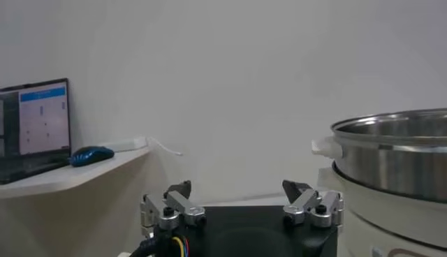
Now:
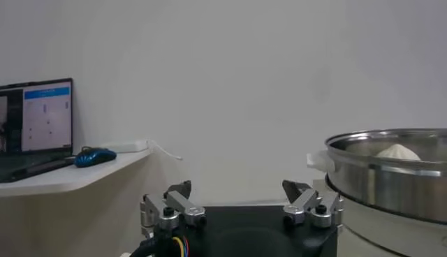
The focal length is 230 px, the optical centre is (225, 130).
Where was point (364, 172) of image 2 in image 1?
[374, 154]
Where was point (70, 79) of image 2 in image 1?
[66, 80]
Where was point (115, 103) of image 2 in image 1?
[112, 101]
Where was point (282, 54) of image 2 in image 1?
[281, 41]
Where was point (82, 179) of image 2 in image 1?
[77, 177]
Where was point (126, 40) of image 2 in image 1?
[119, 35]
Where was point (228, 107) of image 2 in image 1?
[227, 99]
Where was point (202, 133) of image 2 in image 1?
[202, 127]
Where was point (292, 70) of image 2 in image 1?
[292, 57]
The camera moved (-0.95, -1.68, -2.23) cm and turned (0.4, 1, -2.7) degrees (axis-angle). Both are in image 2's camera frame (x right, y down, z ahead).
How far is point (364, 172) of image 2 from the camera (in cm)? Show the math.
Same point in image 1: (374, 154)
Lens distortion: small
Corrected for the turn = (374, 154) rotated by (-0.4, -1, 2.7) degrees = (367, 162)
Parallax in y = 162 - 172 = -10 px
Pixels from centre = 162 - 130 = 32 px
Depth = (focal length * move down - pixels from centre * move ahead) / parallax = (230 * (-1.68) - 32 * (-2.23)) / (-10) = (-386.4 - (-71.36)) / (-10) = -315.04 / (-10) = 31.5 cm
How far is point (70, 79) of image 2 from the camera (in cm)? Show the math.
Same point in image 1: (66, 80)
Lens distortion: small
Corrected for the turn = (66, 80) rotated by (-0.4, -1, 2.7) degrees = (63, 73)
Parallax in x = 63 - 70 = -7 px, too small to triangulate
Estimated depth ≈ 73.1 cm
